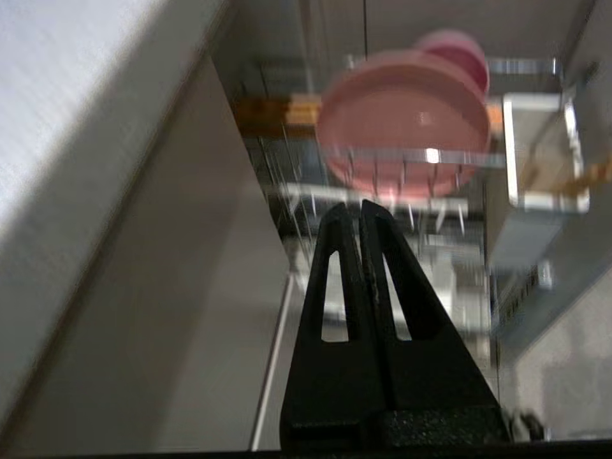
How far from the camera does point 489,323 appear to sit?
85.8cm

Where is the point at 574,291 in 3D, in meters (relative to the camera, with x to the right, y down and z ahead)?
(0.362, 0.084, 0.541)

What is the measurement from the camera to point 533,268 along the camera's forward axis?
60.4 cm

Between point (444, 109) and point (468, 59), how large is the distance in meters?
0.096

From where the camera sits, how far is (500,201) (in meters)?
0.518

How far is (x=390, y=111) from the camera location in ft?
1.727

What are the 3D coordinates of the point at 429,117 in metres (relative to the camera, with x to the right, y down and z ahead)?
(0.155, -0.140, 0.514)

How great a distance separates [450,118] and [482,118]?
1.51 inches

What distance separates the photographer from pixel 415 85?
49.6 centimetres

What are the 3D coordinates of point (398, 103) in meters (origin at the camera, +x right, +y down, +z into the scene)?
(0.117, -0.158, 0.518)

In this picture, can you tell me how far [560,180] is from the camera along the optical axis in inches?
18.52

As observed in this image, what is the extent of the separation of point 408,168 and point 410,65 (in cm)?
13.9

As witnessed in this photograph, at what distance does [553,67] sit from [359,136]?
360mm

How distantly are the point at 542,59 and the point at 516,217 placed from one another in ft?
1.097

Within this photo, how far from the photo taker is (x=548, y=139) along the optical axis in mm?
502

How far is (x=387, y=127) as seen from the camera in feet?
1.762

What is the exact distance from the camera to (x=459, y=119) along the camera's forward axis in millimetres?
501
